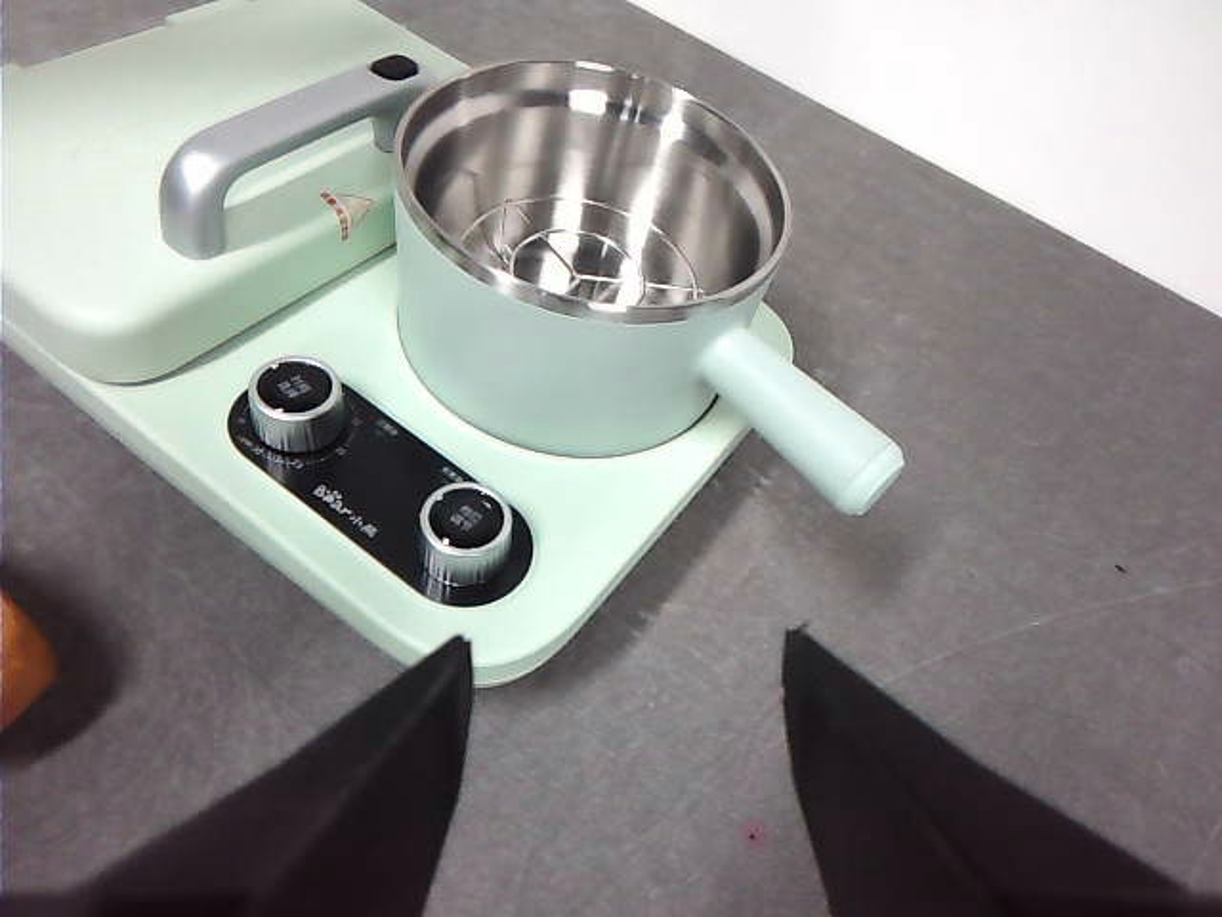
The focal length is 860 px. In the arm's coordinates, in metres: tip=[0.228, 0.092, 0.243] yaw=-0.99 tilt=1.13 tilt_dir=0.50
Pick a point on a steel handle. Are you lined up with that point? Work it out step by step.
Steel handle: at (231, 148)
Where the gripper would land if lowered vertically: below the picture
Offset right in the picture ≈ -0.138 m
Offset up in the picture ≈ 0.243 m
Picture right, in the arm's axes = (cos(yaw), sin(yaw)) = (cos(-0.99), sin(-0.99)) = (0.549, -0.836)
Picture up, in the arm's axes = (-sin(yaw), cos(yaw)) = (0.836, 0.549)
Move = offset right * picture right + offset up * picture up = -0.138 * (0.549, -0.836) + 0.243 * (0.836, 0.549) = (0.127, 0.249) m
Target = tip + move = (0.228, 0.092) + (0.127, 0.249) = (0.355, 0.341) m
Length of the move = sqrt(0.127^2 + 0.249^2) = 0.280 m
Lined up (within 0.02 m)? 0.280 >= 0.02, so no
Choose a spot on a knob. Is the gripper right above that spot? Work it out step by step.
Knob: at (298, 415)
Where the gripper would land if lowered vertically: below the picture
Offset right in the picture ≈ -0.101 m
Offset up in the picture ≈ 0.167 m
Picture right, in the arm's axes = (cos(yaw), sin(yaw)) = (cos(-0.99), sin(-0.99)) = (0.549, -0.836)
Picture up, in the arm's axes = (-sin(yaw), cos(yaw)) = (0.836, 0.549)
Move = offset right * picture right + offset up * picture up = -0.101 * (0.549, -0.836) + 0.167 * (0.836, 0.549) = (0.084, 0.176) m
Target = tip + move = (0.228, 0.092) + (0.084, 0.176) = (0.312, 0.268) m
Length of the move = sqrt(0.084^2 + 0.176^2) = 0.195 m
Lined up (within 0.02 m)? 0.195 >= 0.02, so no
